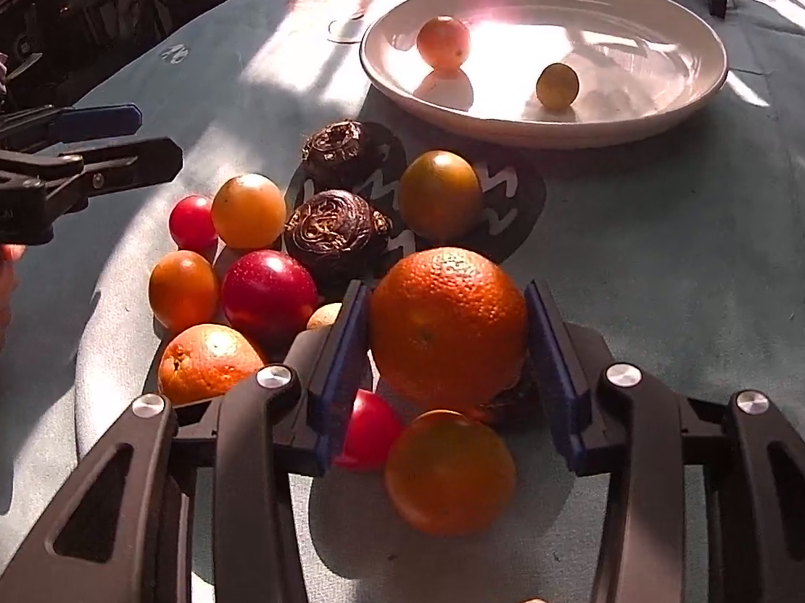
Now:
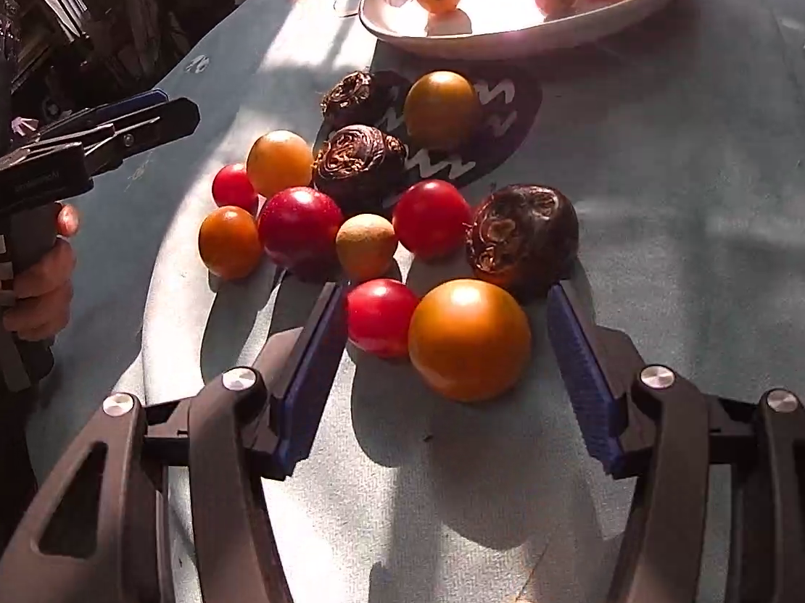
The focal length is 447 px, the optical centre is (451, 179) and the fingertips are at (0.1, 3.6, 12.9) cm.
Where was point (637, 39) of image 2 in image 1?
[648, 145]
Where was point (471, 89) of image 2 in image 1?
[473, 175]
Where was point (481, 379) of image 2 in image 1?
[455, 518]
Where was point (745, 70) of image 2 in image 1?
[753, 206]
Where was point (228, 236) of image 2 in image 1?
[183, 287]
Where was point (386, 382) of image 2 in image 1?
[353, 496]
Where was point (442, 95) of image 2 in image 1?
[442, 180]
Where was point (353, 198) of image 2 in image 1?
[326, 275]
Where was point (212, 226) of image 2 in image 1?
[166, 272]
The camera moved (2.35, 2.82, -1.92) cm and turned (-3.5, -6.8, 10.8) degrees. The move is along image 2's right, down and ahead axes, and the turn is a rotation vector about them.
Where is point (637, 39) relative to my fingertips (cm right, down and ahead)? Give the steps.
In image 1: (648, 145)
Lens distortion: noticeable, but triangulation still works here
Without the rotation = (648, 145) rotated by (3.5, 6.8, -10.8) degrees = (704, 70)
Shift in x = 704 - 637 = 67 px
Pixels from centre = 704 - 451 = 253 px
Depth = (focal length * move right - pixels from centre * move ahead) / shift = (447 * 2.35 - 253 * (-1.92)) / 67 = (1050.45 - (-485.76)) / 67 = 1536.21 / 67 = 22.9 cm
Right of the camera: about 10.6 cm
Down from the camera: about -8.0 cm
From the fingertips = (right, down, depth) - fingertips = (10.6, -8.0, 22.9) - (0.1, 3.6, 12.9) = (10.5, -11.6, 10.0) cm
If I closed now, would that point be between the fingertips? no
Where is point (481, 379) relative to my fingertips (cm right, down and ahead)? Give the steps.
In image 1: (455, 518)
Lens distortion: too large to triangulate
Depth: about 12.0 cm
Right of the camera: about 0.9 cm
Down from the camera: about 5.8 cm
From the fingertips = (right, down, depth) - fingertips = (0.9, 5.8, 12.0) - (0.1, 3.6, 12.9) = (0.8, 2.2, -0.9) cm
If I closed now, would that point be between the fingertips? no
